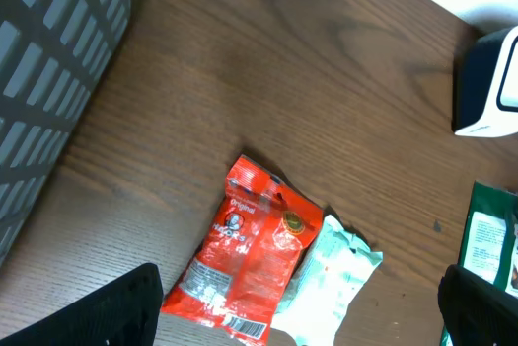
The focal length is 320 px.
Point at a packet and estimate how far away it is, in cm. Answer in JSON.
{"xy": [224, 296], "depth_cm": 29.6}
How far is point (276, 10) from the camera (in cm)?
35.0
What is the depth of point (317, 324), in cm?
33.5
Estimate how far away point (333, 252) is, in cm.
34.0
